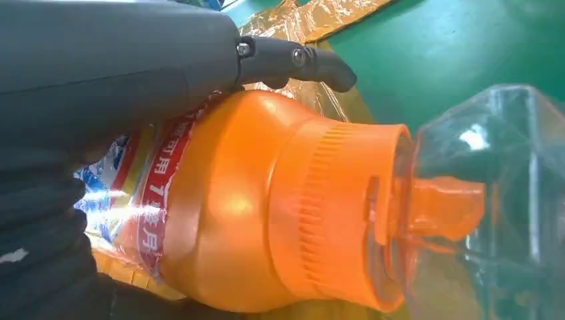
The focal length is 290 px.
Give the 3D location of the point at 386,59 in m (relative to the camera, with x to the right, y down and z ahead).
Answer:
(0.061, -0.063, 0.175)

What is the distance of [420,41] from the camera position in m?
0.17

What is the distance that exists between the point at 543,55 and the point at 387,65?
0.233 ft

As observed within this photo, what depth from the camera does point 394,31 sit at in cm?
18.6

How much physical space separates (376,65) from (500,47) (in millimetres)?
62

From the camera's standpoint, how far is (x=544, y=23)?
0.434ft

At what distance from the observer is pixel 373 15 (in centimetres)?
21.0

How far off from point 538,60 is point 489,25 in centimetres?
3.7

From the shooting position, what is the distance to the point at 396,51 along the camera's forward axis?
6.82 inches

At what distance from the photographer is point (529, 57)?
0.415 feet

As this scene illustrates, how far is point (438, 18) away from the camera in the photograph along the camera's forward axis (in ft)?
0.56

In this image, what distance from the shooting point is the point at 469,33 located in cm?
15.2

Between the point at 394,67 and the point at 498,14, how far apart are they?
0.06 m

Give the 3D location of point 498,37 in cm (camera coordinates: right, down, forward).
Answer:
(10.6, -6.2, 14.1)

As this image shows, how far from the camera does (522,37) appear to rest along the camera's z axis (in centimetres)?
13.4

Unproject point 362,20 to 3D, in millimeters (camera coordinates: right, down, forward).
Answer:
(58, -106, 213)
